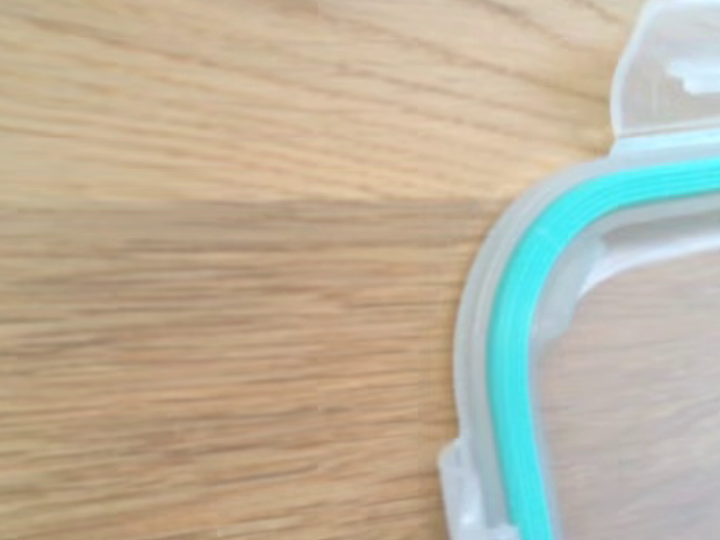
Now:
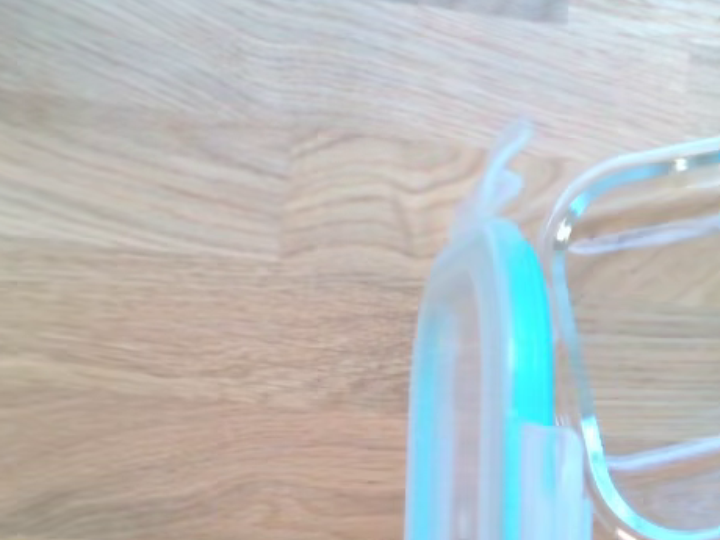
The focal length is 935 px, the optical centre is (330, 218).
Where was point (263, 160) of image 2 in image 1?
out of view
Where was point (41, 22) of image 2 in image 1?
out of view
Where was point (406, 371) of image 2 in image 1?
out of view
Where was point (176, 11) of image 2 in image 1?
out of view
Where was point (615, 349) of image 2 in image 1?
out of view
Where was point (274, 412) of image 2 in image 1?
out of view
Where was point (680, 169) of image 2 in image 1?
out of view
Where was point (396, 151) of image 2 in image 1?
out of view
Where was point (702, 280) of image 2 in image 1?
out of view
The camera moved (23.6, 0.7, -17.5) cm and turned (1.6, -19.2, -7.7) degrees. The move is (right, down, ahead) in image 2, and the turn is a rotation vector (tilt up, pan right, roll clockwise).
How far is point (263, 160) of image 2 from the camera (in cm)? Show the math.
Same point in image 1: out of view, so can't triangulate
Depth by eye ≈ 33.6 cm
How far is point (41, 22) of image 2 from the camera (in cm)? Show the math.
Same point in image 1: out of view, so can't triangulate
Depth by eye ≈ 32.8 cm
